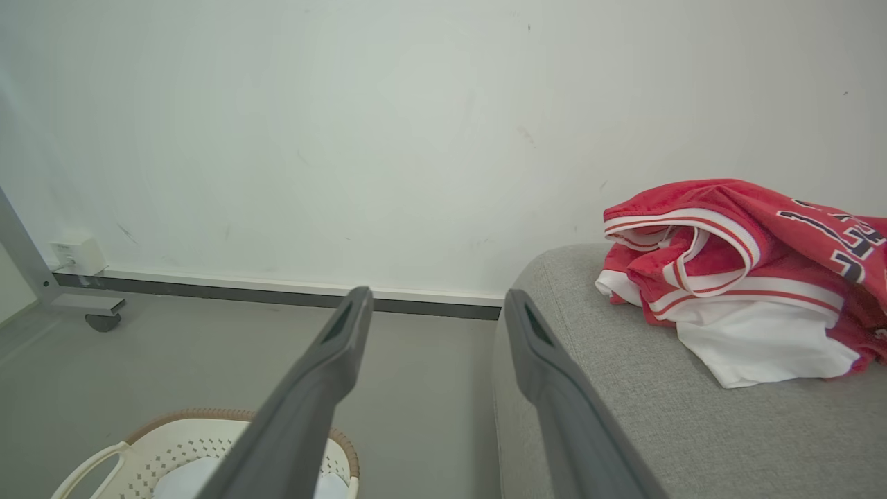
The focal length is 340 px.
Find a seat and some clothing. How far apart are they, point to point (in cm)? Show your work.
Seat: at (624, 409), depth ≈ 24.5 cm
Clothing: at (734, 263), depth ≈ 24.7 cm
Difference in the image plane ≈ 13.8 cm
Depth difference = 24.7 − 24.5 = 0.2 cm
Straight-line distance = √(difference in the image plane² + depth difference²) = √(13.8² + 0.2²) = 13.8 cm
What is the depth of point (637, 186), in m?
0.630
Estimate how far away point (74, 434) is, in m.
0.543
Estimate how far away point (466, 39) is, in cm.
53.6
